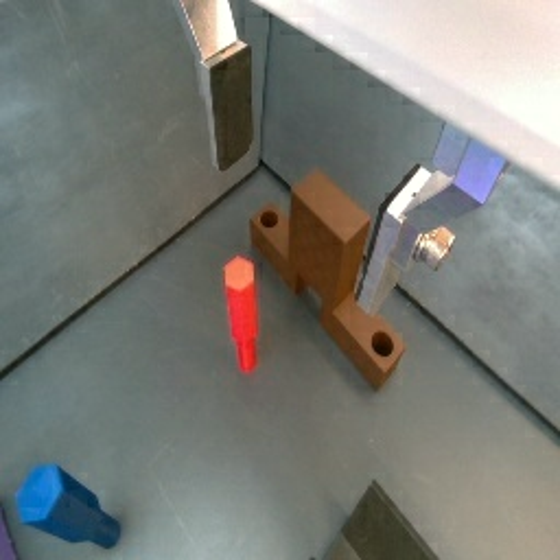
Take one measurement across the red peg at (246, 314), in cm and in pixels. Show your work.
Actual size: about 2.1 cm
Opposite edges: (228, 316), (257, 313)
Apparent size = sqrt((257 - 228)^2 + (316 - 313)^2) = 29 px
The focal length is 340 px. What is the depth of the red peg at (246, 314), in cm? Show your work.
Depth = focal length * actual size / apparent size = 340 * 2.1 / 29 = 24.6 cm
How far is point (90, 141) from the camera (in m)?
0.335
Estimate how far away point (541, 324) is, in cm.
29.1
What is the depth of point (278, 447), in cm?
28.4
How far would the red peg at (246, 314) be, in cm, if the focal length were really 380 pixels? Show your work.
Depth = focal length * actual size / apparent size = 380 * 2.1 / 29 = 27.5 cm
